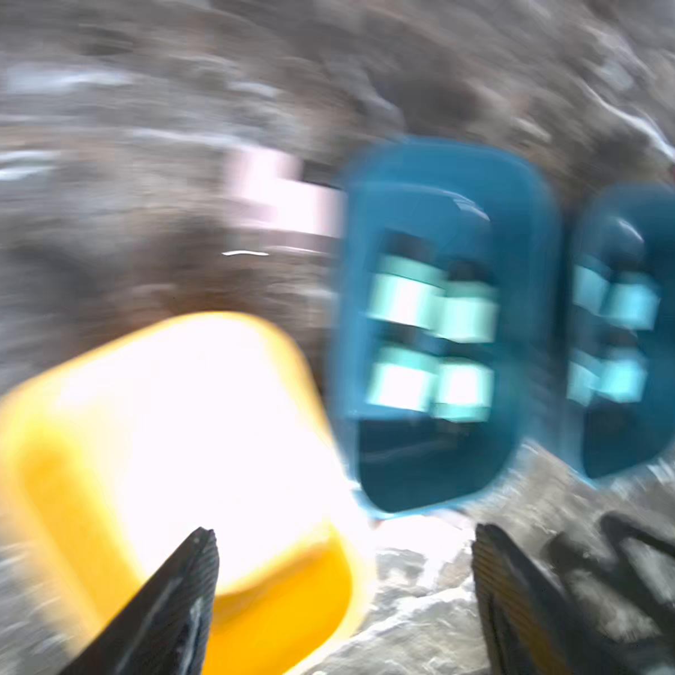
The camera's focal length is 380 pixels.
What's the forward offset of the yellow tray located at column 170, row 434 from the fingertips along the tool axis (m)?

0.150

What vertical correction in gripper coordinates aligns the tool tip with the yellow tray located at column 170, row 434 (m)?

down by 0.099

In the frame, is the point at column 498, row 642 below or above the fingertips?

below

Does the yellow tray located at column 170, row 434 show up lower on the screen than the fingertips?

no

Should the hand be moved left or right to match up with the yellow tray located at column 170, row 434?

left

